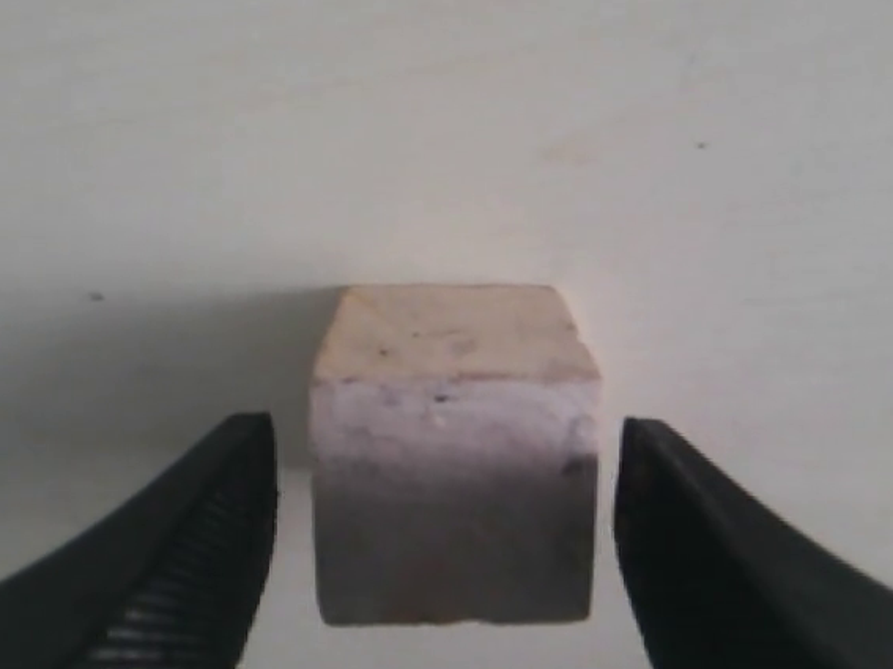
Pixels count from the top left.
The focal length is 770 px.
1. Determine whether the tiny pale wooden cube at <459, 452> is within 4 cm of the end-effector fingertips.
yes
